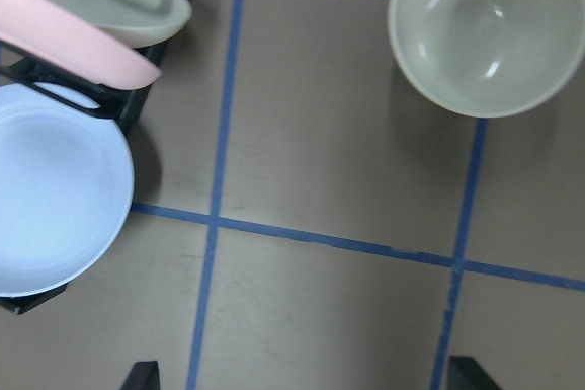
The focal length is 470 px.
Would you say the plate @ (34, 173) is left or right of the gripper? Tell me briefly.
left
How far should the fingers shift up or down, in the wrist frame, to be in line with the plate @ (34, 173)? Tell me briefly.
Around 1.9 in up, I think.
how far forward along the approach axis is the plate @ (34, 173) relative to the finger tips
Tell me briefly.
About 11.9 in along the axis.
